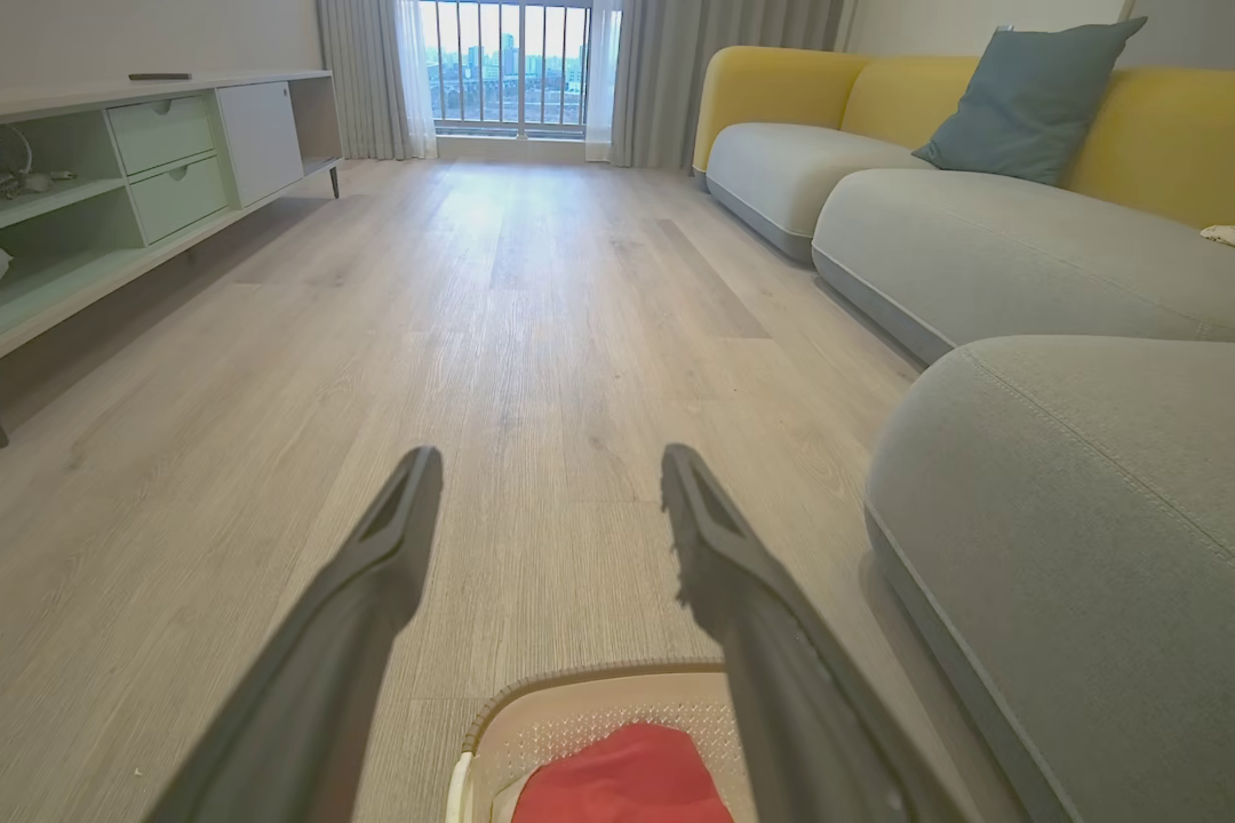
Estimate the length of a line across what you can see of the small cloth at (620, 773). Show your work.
Actual size ~ 15.3 cm
Opposite edges: (533, 773), (708, 773)
Size in pixels = 708 - 533 = 175 px
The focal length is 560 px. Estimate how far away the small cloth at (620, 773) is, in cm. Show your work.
Depth = focal length * actual size / size in pixels = 560 * 15.3 / 175 = 49.0 cm
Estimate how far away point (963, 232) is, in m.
1.144
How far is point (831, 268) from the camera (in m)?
1.642
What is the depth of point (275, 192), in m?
1.784
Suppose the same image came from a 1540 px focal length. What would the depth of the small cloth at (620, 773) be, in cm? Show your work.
Depth = focal length * actual size / size in pixels = 1540 * 15.3 / 175 = 134.6 cm
